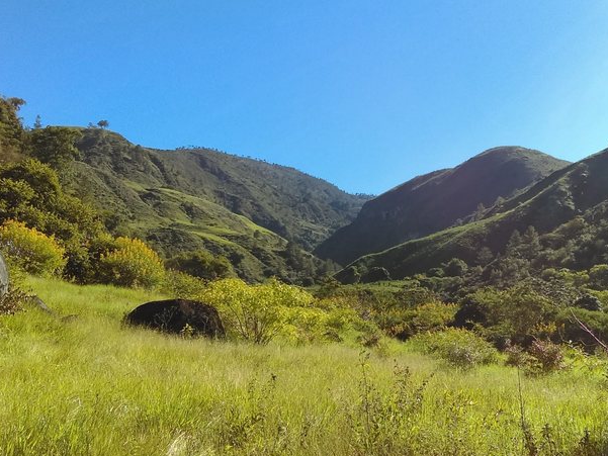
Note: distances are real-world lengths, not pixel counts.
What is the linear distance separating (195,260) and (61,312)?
24863mm

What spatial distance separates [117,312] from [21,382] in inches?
279

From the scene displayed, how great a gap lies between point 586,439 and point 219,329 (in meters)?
8.25

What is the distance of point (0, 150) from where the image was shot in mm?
39923

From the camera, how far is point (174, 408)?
390 cm

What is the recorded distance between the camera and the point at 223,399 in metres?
4.18

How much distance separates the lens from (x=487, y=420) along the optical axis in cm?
400

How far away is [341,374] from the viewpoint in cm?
620

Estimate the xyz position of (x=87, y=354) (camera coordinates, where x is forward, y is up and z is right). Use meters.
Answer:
(5.74, -1.62, -2.76)

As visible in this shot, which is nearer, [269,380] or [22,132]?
[269,380]

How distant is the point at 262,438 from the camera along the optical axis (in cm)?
326

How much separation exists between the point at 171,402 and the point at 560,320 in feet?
56.2

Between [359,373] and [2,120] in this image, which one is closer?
[359,373]

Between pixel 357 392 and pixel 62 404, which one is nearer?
pixel 62 404

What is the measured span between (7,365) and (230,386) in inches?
90.2

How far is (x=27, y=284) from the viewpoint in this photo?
35.8 feet

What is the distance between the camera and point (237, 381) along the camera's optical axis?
4.95 m

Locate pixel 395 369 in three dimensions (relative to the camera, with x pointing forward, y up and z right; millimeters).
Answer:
(6798, -2217, 1432)

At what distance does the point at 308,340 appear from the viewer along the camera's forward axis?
1162 cm

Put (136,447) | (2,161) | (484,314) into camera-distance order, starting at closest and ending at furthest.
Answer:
(136,447)
(484,314)
(2,161)

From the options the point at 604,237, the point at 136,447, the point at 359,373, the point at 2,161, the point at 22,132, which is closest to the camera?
the point at 136,447

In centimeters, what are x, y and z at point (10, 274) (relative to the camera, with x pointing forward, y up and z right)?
(857, -89, -558)

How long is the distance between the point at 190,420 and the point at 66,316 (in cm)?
575
